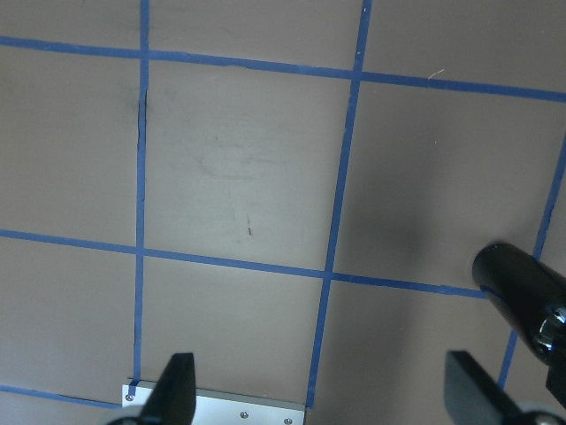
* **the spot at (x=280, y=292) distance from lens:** 51.8cm
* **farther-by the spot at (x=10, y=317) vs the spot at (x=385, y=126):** 9.8cm
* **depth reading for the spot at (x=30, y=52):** 47.1cm
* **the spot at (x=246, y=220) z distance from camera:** 49.9cm
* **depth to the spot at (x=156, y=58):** 46.2cm
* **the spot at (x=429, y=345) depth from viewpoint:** 52.0cm
